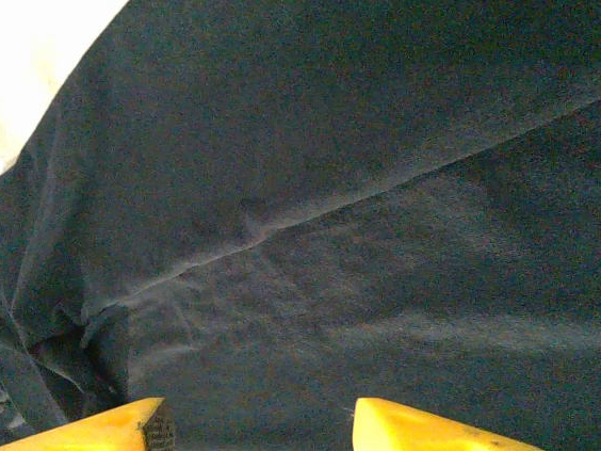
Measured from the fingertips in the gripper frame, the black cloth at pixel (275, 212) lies one centimetre right, one centimetre up and ten centimetres forward.
